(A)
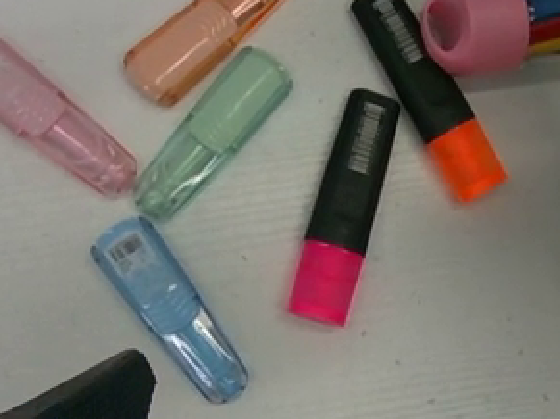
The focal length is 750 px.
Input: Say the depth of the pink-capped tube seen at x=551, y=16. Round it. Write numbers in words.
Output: Thirteen inches
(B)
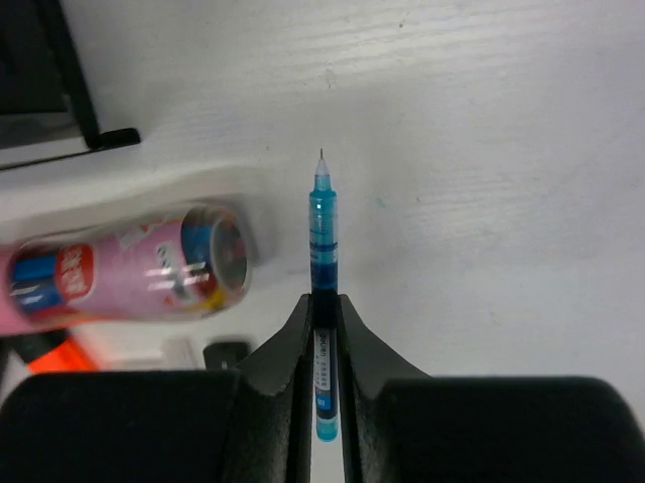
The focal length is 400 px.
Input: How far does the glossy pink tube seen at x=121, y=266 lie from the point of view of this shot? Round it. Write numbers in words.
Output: Six inches
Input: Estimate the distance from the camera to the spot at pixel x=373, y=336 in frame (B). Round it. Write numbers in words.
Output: Four inches
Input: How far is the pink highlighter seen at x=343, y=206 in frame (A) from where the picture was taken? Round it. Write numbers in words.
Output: Thirteen inches
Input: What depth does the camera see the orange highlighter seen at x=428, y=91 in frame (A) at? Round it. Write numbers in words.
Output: Thirteen inches
